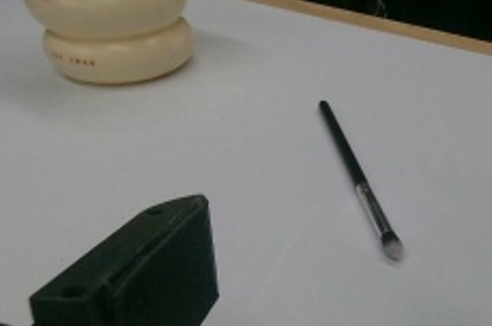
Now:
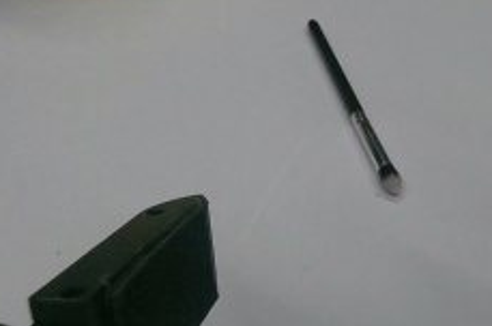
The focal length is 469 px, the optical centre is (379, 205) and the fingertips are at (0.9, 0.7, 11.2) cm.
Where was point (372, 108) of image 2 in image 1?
[375, 178]
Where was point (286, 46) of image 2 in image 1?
[298, 126]
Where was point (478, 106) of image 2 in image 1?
[477, 173]
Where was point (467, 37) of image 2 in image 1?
[469, 109]
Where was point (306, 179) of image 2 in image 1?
[313, 247]
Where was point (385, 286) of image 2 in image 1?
out of view
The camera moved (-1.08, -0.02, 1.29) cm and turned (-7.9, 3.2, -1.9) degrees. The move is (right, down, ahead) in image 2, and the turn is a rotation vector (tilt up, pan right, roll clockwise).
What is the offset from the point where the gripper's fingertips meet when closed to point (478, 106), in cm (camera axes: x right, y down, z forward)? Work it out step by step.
Same point in image 1: (477, 173)
Lens distortion: small
With the camera's turn undone = (477, 173) rotated by (7.9, -3.2, 1.9) degrees = (454, 111)
Disparity in x = 454 - 478 = -24 px
Pixels from centre = 454 - 379 = 75 px
Depth = (focal length · move right - pixels from centre · move ahead) / disparity = (469 · (-1.08) - 75 · 1.29) / (-24) = (-506.52 - 96.75) / (-24) = -603.27 / (-24) = 25.1 cm
Right of the camera = (x - centre x) · depth / focal length = (478 - 379) · 25.1 / 469 = 5.3 cm
Down from the camera = (y - centre y) · depth / focal length = (106 - 205) · 25.1 / 469 = -5.3 cm
Offset = (right, down, depth) - fingertips = (5.3, -5.3, 25.1) - (0.9, 0.7, 11.2) = (4.4, -6.0, 13.9) cm
Would closing now pinch that exact spot? no
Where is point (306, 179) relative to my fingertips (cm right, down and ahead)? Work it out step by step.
Same point in image 1: (313, 247)
Lens distortion: small
With the camera's turn undone = (313, 247) rotated by (7.9, -3.2, 1.9) degrees = (286, 180)
Disparity in x = 286 - 306 = -20 px
Pixels from centre = 286 - 379 = -93 px
Depth = (focal length · move right - pixels from centre · move ahead) / disparity = (469 · (-1.08) - (-93) · 1.29) / (-20) = (-506.52 - (-119.97)) / (-20) = -386.55 / (-20) = 19.3 cm
Right of the camera = (x - centre x) · depth / focal length = (306 - 379) · 19.3 / 469 = -3.0 cm
Down from the camera = (y - centre y) · depth / focal length = (179 - 205) · 19.3 / 469 = -1.1 cm
Offset = (right, down, depth) - fingertips = (-3.0, -1.1, 19.3) - (0.9, 0.7, 11.2) = (-3.9, -1.8, 8.1) cm
Would closing now pinch that exact spot? no
